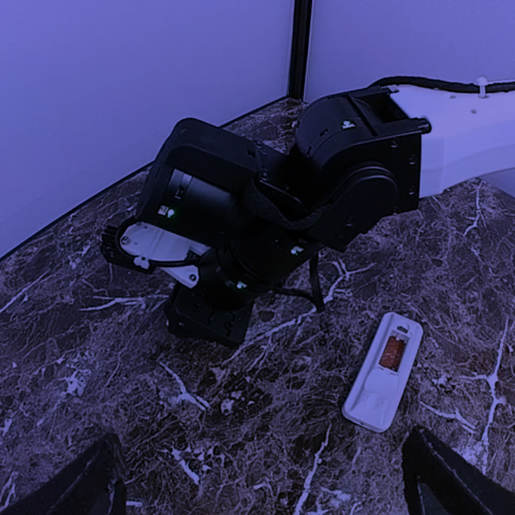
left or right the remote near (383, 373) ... right
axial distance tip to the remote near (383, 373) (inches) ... 7.6
